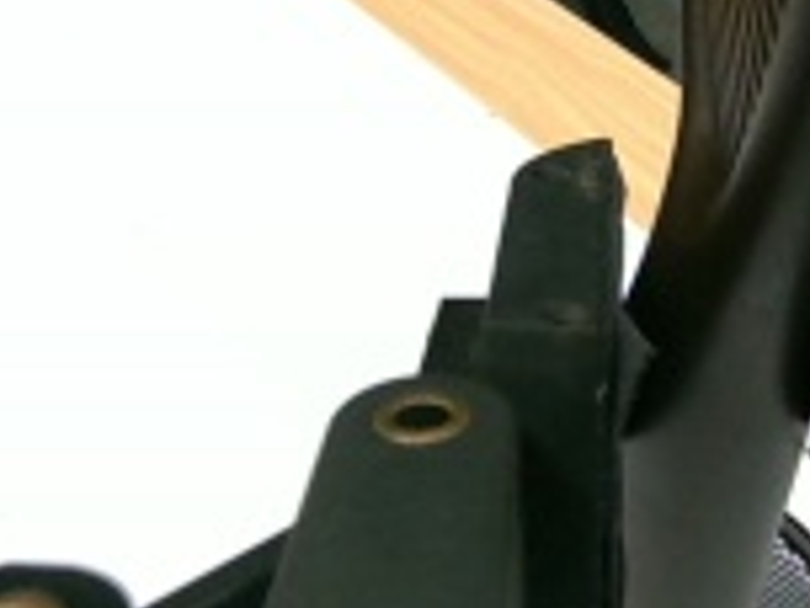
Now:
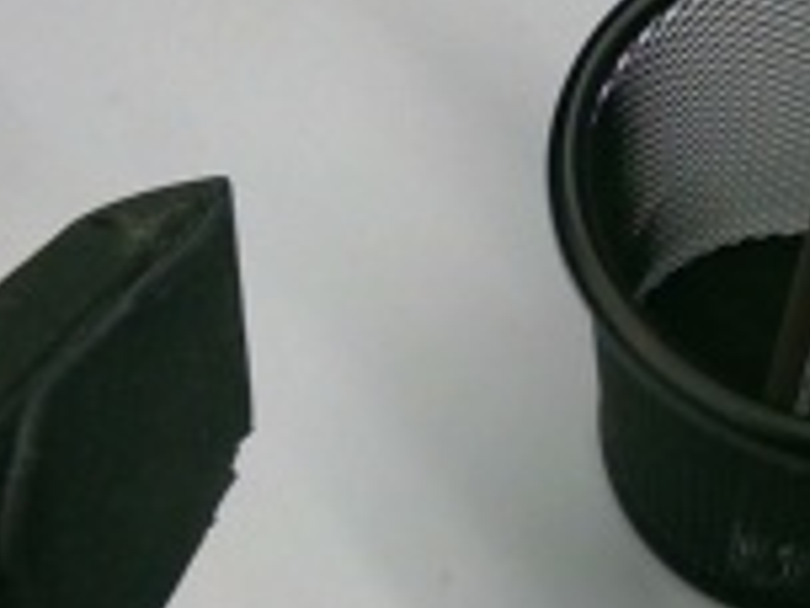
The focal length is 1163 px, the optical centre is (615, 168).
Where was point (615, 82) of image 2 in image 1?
hidden
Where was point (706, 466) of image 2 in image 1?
out of view
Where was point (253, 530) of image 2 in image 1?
out of view
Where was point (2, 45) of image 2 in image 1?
out of view
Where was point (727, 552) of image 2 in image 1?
out of view
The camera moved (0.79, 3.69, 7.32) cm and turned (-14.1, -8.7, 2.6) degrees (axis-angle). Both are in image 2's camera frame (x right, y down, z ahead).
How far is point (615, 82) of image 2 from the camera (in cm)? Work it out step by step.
In image 1: hidden, so can't triangulate
Depth ≈ 17.0 cm
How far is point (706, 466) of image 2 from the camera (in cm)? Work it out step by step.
In image 1: out of view, so can't triangulate
Depth ≈ 17.4 cm
